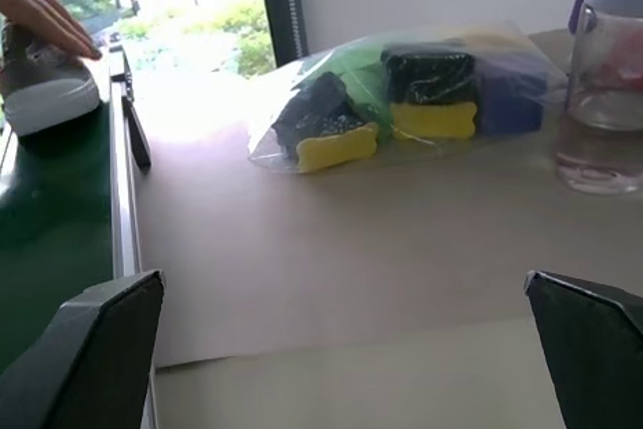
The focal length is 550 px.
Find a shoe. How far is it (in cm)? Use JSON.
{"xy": [47, 88], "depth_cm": 35.7}
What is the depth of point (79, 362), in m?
0.067
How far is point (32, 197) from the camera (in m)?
0.318
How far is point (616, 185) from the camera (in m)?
0.351
